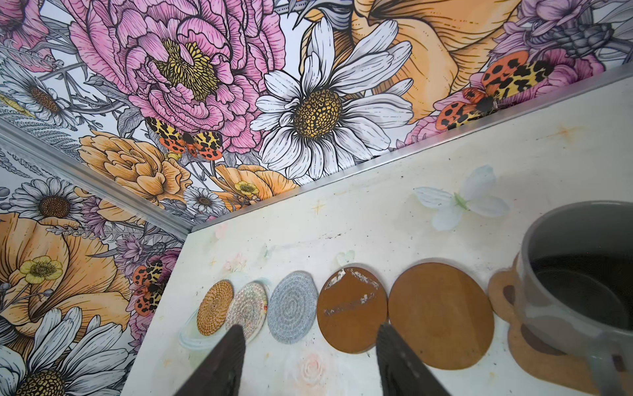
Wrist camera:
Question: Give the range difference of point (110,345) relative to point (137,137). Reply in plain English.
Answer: Point (110,345) is more remote from the camera than point (137,137) by 0.085m.

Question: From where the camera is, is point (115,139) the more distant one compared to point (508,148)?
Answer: yes

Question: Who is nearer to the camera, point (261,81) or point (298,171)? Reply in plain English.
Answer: Comparing point (261,81) with point (298,171), the nearer to the camera is point (261,81).

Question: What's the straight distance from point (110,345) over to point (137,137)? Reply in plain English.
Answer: Point (110,345) and point (137,137) are 0.513m apart.

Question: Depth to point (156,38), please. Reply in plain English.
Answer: Judging by eye, point (156,38) is 0.341m from the camera.

